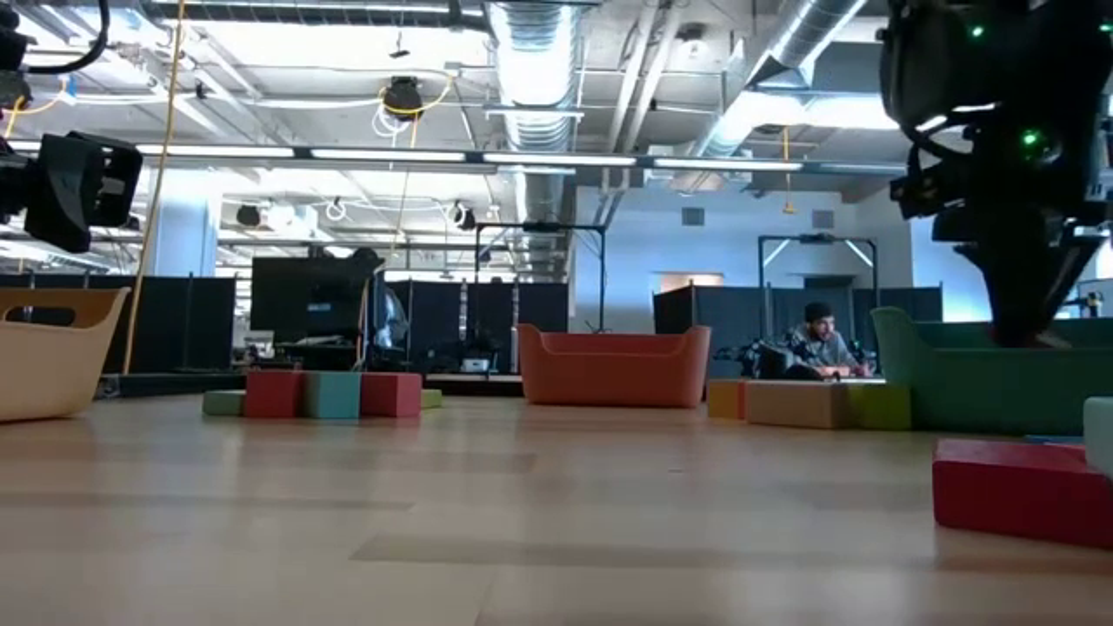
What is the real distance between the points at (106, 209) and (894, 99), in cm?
50.8
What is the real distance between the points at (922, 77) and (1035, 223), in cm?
10.3
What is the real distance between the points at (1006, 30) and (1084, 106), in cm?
7.4
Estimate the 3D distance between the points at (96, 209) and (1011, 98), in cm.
58.4
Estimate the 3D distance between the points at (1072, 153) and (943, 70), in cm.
10.4
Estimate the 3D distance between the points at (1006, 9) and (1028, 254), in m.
0.142
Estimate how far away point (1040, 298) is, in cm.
35.6
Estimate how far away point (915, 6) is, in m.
0.334
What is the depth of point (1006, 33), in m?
0.317
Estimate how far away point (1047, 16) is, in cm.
33.3
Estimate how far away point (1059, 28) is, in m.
0.331
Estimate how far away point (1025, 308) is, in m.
0.365
